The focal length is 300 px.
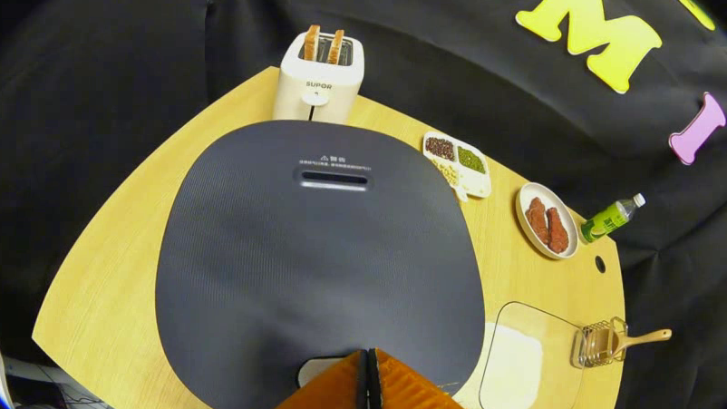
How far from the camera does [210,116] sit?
17.33 inches

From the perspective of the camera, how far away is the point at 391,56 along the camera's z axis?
568 millimetres

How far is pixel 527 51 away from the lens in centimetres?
47.2

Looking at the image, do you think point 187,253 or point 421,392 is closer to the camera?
point 421,392

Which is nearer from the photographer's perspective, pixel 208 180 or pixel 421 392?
pixel 421 392

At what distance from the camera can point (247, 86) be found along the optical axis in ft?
1.661

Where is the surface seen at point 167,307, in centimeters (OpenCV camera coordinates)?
(-10.3, 5.7, 11.6)

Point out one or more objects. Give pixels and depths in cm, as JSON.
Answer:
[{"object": "white toaster", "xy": [320, 79], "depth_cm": 33.0}, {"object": "green bottle", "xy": [612, 217], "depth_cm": 47.0}, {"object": "pale button", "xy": [312, 369], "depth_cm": 12.0}, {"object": "rice cooker", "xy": [320, 265], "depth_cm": 15.4}]

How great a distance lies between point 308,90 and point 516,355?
1.679 feet

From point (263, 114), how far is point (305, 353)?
461mm

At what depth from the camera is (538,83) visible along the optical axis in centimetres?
51.7

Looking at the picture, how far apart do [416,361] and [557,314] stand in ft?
1.416

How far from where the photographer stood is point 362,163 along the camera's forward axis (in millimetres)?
204

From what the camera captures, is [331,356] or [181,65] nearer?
[331,356]

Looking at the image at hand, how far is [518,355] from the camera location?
1.092 feet

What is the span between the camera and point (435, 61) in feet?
1.809

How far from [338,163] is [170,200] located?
11.15 inches

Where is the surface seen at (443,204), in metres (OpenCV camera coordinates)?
(0.058, -0.001, 0.204)
